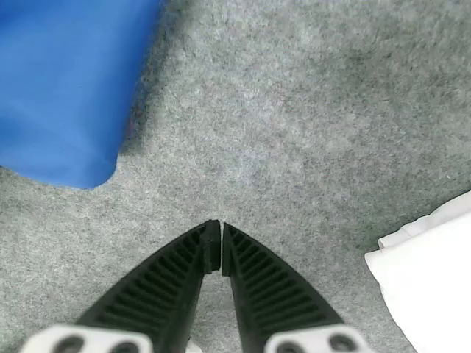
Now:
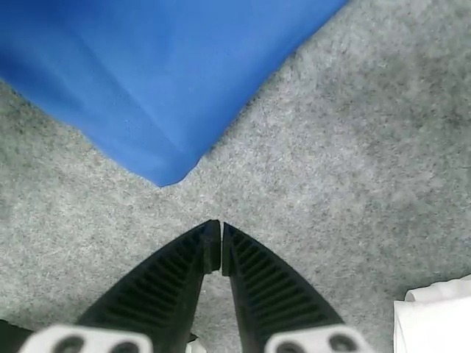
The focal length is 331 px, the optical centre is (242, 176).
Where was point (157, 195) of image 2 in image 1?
[106, 201]
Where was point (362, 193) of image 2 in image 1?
[295, 152]
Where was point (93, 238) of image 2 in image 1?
[62, 257]
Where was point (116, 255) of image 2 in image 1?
[88, 269]
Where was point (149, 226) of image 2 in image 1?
[109, 234]
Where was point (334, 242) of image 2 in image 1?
[287, 207]
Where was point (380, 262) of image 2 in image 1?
[340, 217]
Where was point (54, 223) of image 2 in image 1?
[24, 250]
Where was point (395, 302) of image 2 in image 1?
[366, 254]
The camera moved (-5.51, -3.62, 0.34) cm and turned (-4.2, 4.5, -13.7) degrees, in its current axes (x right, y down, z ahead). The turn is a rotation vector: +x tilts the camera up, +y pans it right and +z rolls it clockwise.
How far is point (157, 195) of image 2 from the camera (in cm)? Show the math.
Match in image 1: (106, 201)
Lens distortion: small
With the camera's turn undone = (106, 201) rotated by (4.2, -4.5, 13.7) degrees = (75, 140)
Parallax in x = 75 - 157 = -82 px
Pixels from centre = 75 - 242 = -167 px
Depth = (focal length * move right - pixels from centre * move ahead) / parallax = (331 * (-5.51) - (-167) * 0.34) / (-82) = (-1823.81 - (-56.78)) / (-82) = -1767.03 / (-82) = 21.5 cm
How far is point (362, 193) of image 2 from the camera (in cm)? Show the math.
Match in image 1: (295, 152)
Lens distortion: small
With the camera's turn undone = (295, 152) rotated by (4.2, -4.5, 13.7) degrees = (276, 138)
Parallax in x = 276 - 362 = -86 px
Pixels from centre = 276 - 242 = 34 px
Depth = (focal length * move right - pixels from centre * move ahead) / parallax = (331 * (-5.51) - 34 * 0.34) / (-86) = (-1823.81 - 11.56) / (-86) = -1835.37 / (-86) = 21.3 cm
